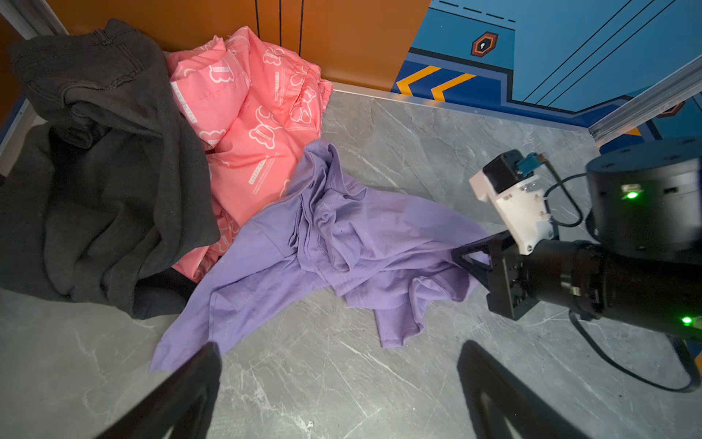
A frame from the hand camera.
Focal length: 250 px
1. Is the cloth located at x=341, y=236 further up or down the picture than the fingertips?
up
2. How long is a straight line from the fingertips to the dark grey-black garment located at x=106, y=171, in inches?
12.9 in
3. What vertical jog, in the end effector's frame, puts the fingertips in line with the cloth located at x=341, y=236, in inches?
down: 3.1 in
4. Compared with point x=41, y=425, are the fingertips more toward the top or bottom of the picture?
top
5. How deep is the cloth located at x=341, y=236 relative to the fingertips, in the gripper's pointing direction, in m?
0.213 m
